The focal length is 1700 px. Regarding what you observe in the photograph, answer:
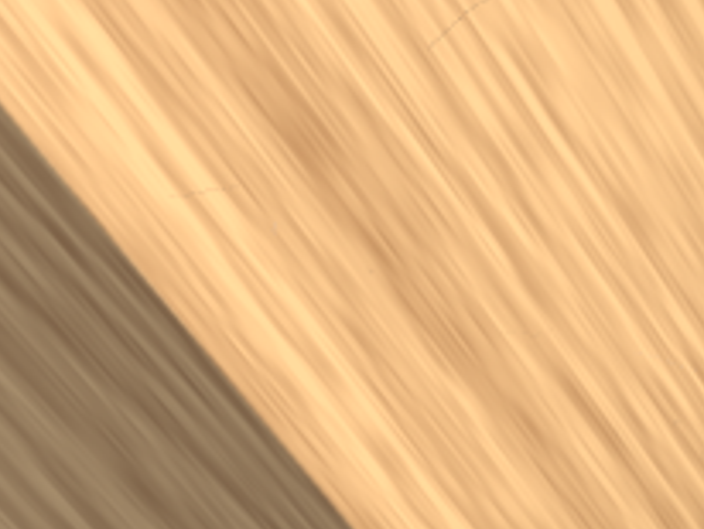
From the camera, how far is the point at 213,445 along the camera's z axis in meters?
0.25

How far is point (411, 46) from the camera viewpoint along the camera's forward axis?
0.24 m

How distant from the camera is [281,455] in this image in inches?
10.13

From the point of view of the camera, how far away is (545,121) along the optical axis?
9.68 inches

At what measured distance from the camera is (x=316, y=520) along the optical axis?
10.36 inches

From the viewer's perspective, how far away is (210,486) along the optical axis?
0.26m
